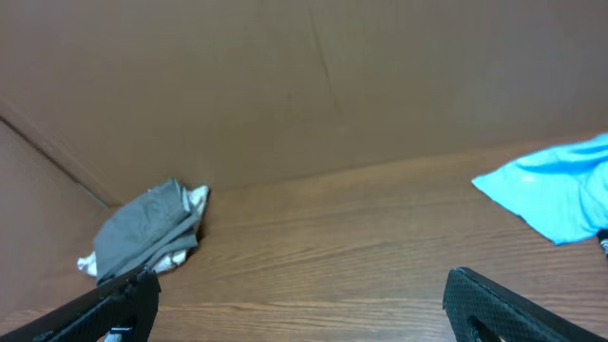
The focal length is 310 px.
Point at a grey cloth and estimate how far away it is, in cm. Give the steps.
Pixel: (148, 231)
Opposite edges: (95, 251), (193, 208)
Apparent span = √((193 − 95)² + (251 − 208)²) = 107 px
True span ≈ 26.7 cm
Distance from the camera = focal length × true span / apparent span = 310 × 26.7 / 107 = 77.4 cm
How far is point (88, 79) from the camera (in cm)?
74.7
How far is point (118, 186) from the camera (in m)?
1.024
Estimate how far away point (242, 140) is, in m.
0.814
